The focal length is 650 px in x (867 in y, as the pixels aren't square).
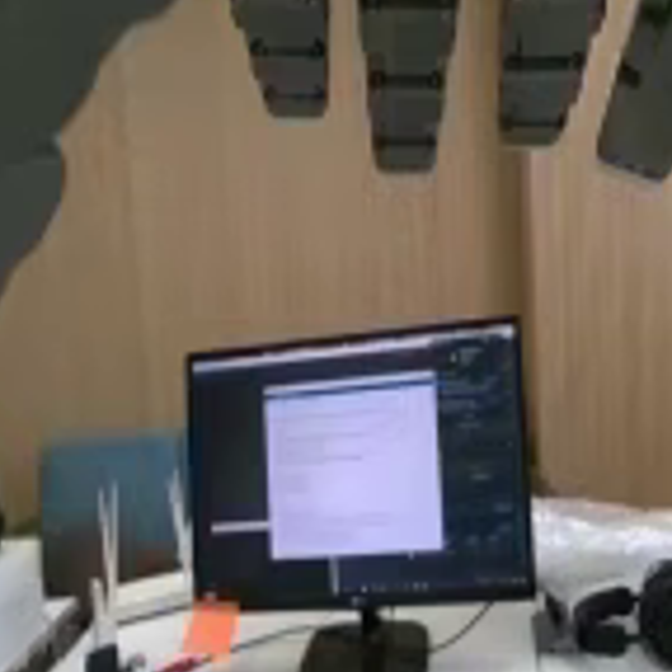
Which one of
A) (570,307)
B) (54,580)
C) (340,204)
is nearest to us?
(54,580)

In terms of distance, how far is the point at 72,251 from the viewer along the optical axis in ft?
8.967

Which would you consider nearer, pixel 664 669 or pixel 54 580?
pixel 664 669

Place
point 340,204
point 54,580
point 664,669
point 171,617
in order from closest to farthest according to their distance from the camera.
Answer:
1. point 664,669
2. point 171,617
3. point 54,580
4. point 340,204

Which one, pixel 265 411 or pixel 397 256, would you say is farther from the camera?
pixel 397 256

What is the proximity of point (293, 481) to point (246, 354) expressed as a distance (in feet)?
0.574

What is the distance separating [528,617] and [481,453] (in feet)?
0.933

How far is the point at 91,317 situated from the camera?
2.737m

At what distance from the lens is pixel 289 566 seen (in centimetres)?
102.2

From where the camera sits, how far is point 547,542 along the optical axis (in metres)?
1.003

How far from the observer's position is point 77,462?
258.1 centimetres

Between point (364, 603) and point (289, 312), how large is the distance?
1779 millimetres

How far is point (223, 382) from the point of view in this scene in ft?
3.508

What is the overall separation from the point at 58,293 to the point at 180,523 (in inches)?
63.35

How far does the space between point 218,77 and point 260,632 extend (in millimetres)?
1982

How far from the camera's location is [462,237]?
2.701 m

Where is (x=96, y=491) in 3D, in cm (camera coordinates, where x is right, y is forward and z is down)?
(-93.6, 254.1, 46.0)

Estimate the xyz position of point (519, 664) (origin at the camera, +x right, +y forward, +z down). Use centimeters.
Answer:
(28.5, 96.6, 38.6)

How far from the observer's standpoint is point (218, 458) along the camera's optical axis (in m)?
1.060

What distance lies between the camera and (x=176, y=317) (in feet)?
8.938

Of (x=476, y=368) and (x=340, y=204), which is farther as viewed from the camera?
(x=340, y=204)

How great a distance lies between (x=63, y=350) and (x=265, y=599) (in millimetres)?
2020

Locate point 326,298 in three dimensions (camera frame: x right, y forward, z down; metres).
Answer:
(-0.037, 2.712, -0.115)
